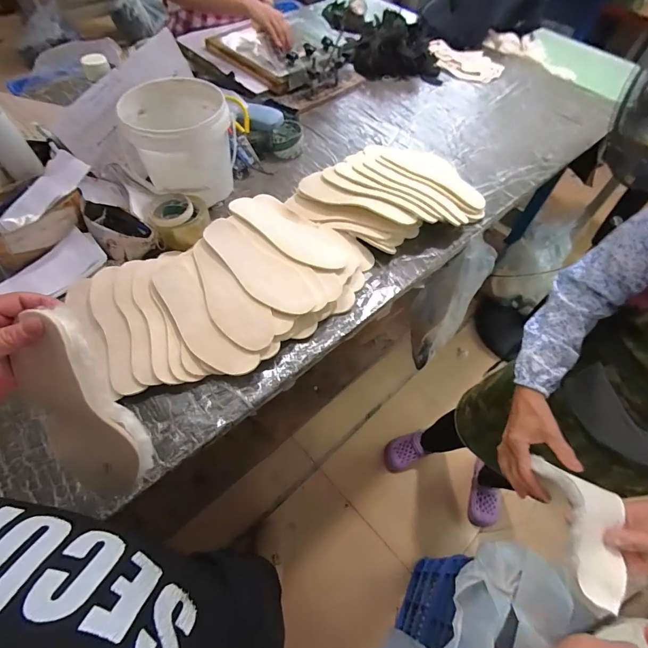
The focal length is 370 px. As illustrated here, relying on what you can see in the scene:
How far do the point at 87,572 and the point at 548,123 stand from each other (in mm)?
1367

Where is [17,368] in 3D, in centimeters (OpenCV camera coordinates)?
(-27.6, 4.0, 33.4)

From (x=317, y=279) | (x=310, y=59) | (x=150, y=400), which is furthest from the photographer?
(x=310, y=59)

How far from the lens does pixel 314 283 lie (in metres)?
0.698

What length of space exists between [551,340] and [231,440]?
979 mm

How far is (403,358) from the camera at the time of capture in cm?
144.1

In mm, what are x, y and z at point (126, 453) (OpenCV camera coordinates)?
(-223, 146, 419)

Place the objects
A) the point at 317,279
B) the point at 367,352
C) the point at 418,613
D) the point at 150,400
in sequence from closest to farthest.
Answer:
the point at 150,400
the point at 317,279
the point at 418,613
the point at 367,352

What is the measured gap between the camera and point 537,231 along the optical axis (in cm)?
161.7

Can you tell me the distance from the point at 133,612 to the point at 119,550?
0.049 metres

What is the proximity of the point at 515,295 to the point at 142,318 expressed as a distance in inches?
60.16

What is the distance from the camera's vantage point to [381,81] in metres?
1.208

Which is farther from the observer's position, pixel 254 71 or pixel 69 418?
pixel 254 71

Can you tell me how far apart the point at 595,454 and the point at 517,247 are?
3.728 feet

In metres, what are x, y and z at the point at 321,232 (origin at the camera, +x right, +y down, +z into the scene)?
(-0.005, -0.192, 0.781)

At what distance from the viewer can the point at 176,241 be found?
773mm

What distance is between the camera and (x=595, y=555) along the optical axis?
389mm

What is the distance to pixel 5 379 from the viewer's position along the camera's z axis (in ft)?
1.106

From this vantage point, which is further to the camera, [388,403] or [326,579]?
[388,403]

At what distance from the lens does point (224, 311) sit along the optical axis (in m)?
0.665

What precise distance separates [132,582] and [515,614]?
0.654 m

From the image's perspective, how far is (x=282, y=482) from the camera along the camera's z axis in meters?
1.292

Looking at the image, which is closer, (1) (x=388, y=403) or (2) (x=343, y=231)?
(2) (x=343, y=231)
